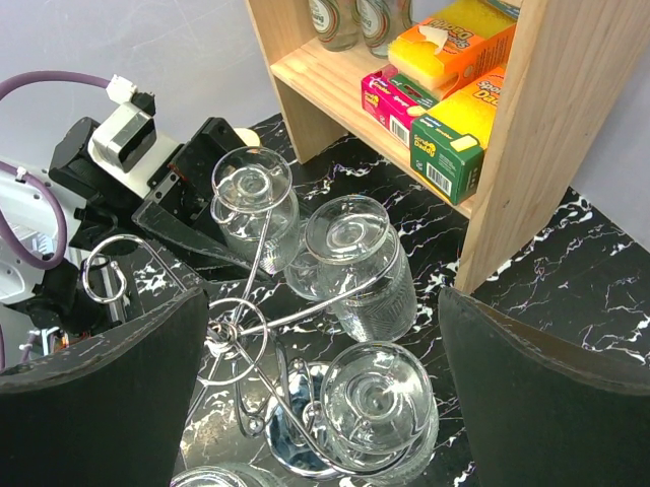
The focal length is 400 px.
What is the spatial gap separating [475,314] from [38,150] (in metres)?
0.861

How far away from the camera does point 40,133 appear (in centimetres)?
70.1

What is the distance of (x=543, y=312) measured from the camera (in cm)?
54.4

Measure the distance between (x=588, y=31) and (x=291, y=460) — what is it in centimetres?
51.7

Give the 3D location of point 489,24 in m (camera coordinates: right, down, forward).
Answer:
(0.162, -0.226, 0.398)

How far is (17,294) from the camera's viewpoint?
503mm

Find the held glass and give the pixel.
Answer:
[252, 198]

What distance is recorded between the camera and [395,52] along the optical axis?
1.349ft

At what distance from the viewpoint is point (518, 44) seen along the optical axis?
0.780 ft

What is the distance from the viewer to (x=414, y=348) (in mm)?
549

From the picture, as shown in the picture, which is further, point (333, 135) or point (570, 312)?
point (333, 135)

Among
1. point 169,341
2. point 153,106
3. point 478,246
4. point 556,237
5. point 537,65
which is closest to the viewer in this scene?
point 169,341

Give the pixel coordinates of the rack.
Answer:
[234,330]

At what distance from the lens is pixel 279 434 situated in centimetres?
50.8

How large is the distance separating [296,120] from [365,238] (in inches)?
18.98

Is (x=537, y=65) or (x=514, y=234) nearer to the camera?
(x=537, y=65)

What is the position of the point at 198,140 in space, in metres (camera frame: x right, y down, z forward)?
(-0.114, -0.094, 0.347)

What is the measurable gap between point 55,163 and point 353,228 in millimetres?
291

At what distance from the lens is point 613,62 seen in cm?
33.3
